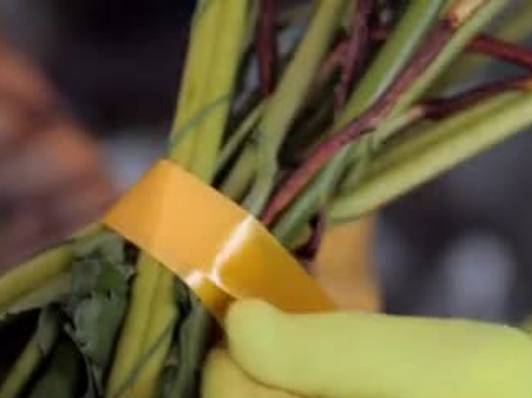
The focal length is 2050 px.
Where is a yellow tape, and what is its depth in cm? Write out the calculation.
Pixel: (211, 243)
Edges: (128, 192), (331, 310)
Span in the image = √((331 − 128)² + (310 − 192)²) = 235 px
True span ≈ 5.6 cm
Distance = focal length × true span ÷ span in the image = 2050 × 5.6 ÷ 235 = 48.9 cm
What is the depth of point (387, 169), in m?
0.512
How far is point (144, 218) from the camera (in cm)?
48.9
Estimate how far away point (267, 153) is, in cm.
49.6
